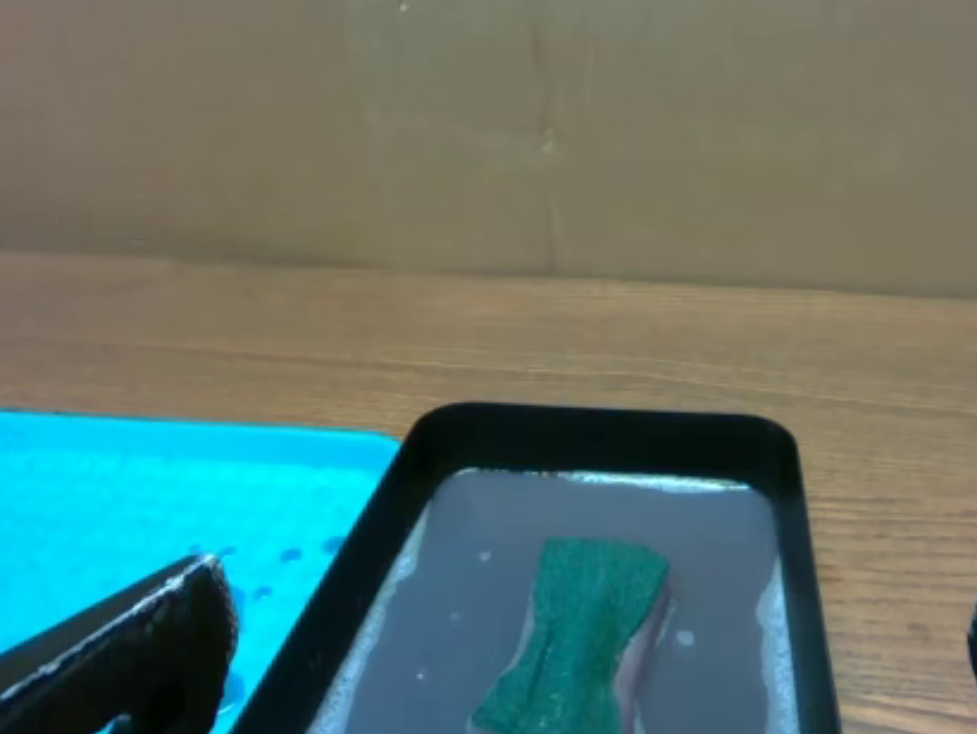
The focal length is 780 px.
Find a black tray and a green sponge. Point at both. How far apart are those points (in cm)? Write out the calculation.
Black tray: at (470, 434), depth: about 40.3 cm
Green sponge: at (561, 699), depth: about 27.1 cm
Offset in the image plane: about 9.0 cm
Depth offset = 40.3 - 27.1 = 13.2 cm
Total distance = sqrt(offset in the image plane^2 + depth offset^2) = sqrt(9.0^2 + 13.2^2) = 16.0 cm
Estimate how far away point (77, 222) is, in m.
0.76
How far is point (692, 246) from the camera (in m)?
0.62
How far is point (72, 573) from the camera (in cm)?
35.5
